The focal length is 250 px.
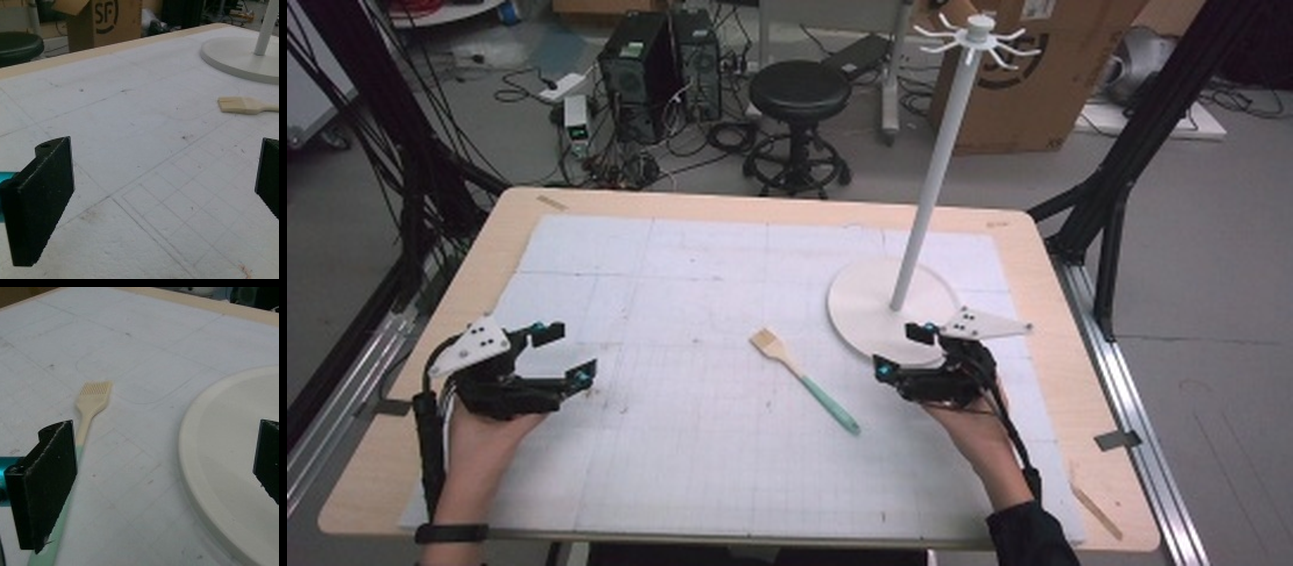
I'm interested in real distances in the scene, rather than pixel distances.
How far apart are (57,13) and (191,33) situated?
2.184m

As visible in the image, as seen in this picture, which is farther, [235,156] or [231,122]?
[231,122]

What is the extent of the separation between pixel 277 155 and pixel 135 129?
7.31 inches

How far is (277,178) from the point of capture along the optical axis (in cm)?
9.2

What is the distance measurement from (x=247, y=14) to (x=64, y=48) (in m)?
2.627

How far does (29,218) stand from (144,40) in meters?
0.507

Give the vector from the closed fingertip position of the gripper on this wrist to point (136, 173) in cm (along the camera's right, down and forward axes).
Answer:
(-1.3, 2.2, 10.4)

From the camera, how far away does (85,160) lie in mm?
226

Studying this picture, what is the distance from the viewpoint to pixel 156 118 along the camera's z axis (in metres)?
0.289

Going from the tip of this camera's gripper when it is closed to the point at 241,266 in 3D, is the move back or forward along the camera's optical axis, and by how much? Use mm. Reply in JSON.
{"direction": "forward", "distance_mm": 44}

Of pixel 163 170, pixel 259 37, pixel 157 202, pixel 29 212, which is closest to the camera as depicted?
pixel 29 212

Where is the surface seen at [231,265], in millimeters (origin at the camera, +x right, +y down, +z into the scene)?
(58, 80, 158)

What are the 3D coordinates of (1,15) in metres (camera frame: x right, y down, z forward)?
(-0.921, -0.828, 1.679)

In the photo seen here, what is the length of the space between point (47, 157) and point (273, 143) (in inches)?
3.22

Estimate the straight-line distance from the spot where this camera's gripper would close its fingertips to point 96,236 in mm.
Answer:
89

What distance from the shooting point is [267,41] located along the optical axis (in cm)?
44.0

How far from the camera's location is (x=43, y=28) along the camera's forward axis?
2.395 m

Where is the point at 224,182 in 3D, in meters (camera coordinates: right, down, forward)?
(0.073, 0.036, 0.216)

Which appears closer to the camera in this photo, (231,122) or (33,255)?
(33,255)

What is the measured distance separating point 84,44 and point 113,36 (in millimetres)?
215

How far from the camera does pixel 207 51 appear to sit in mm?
451

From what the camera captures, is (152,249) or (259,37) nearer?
(152,249)

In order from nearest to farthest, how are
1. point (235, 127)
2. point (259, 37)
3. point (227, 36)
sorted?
point (235, 127), point (259, 37), point (227, 36)

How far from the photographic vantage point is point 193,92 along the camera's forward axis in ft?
1.134

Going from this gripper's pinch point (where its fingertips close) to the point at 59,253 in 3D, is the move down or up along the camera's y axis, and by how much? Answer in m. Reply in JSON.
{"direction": "down", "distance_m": 0.064}

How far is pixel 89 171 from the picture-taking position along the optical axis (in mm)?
217

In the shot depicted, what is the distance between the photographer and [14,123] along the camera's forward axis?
10.40 inches
